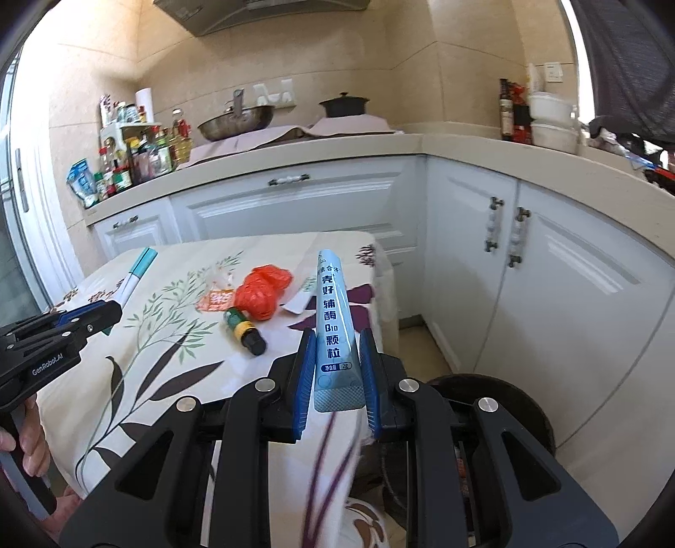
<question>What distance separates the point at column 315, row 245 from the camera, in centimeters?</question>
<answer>46.4 cm.</answer>
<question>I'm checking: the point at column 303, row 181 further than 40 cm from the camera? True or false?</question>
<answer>True.</answer>
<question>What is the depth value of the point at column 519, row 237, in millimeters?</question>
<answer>385 mm.</answer>
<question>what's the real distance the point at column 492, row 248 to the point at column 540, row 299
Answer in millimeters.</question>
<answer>168 mm.</answer>
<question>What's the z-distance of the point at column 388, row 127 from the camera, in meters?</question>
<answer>0.787 m.</answer>
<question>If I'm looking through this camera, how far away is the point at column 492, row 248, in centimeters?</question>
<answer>49.5 cm.</answer>
